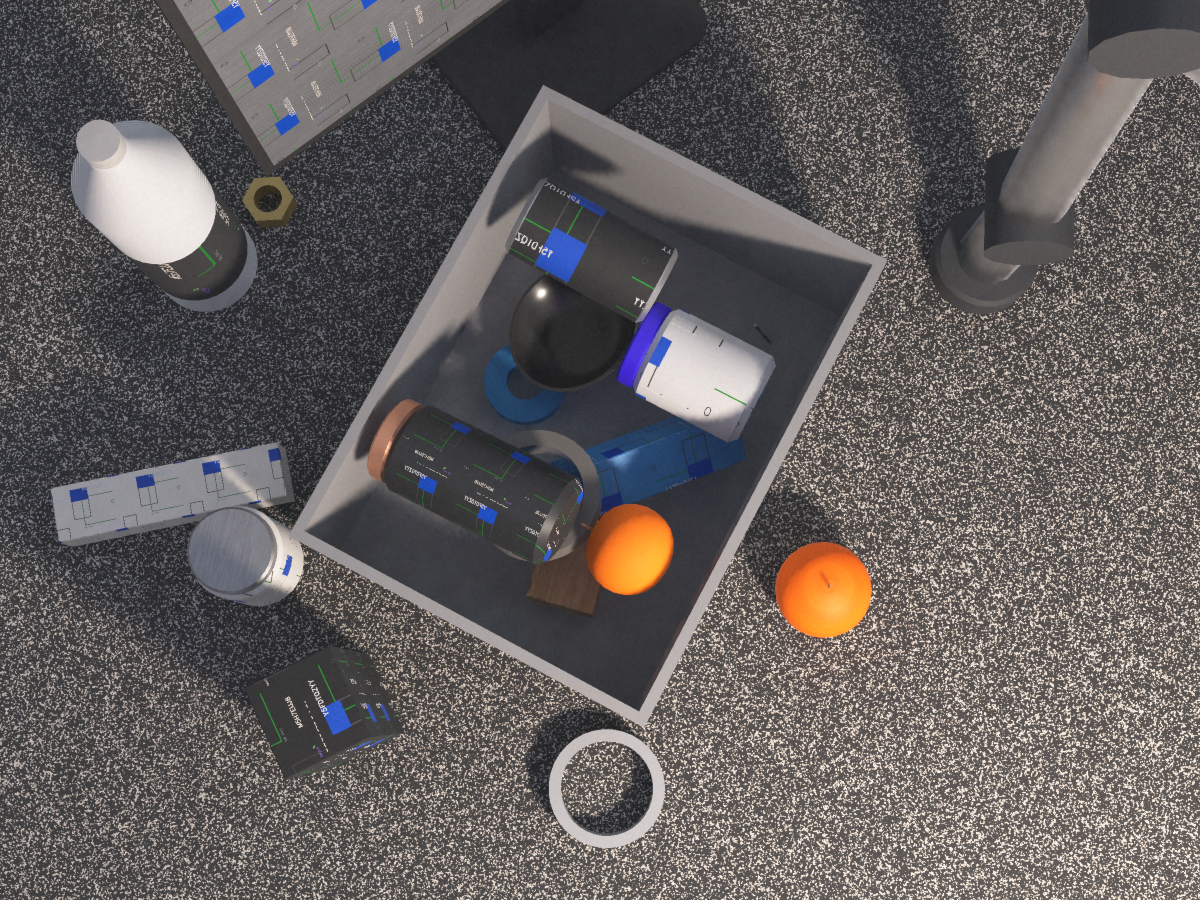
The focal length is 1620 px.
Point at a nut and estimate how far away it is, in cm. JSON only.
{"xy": [265, 188], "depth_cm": 141.1}
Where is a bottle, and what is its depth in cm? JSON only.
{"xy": [162, 213], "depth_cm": 117.2}
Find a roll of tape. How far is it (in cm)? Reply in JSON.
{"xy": [603, 837], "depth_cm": 131.5}
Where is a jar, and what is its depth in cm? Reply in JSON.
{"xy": [244, 556], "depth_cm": 125.8}
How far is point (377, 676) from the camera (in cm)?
134.9
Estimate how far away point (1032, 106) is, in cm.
143.6
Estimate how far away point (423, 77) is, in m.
1.44
